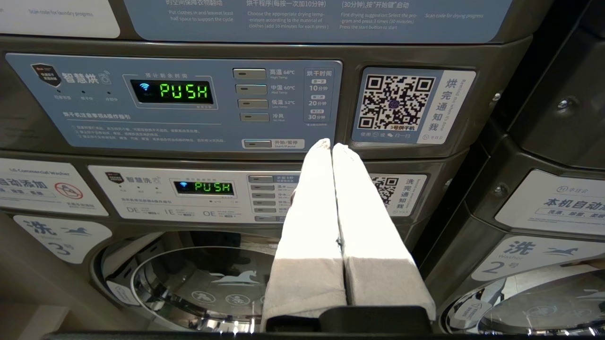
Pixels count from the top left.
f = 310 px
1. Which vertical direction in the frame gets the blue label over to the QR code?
Down
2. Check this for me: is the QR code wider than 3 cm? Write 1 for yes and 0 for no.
1
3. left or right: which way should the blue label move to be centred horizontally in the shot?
Left
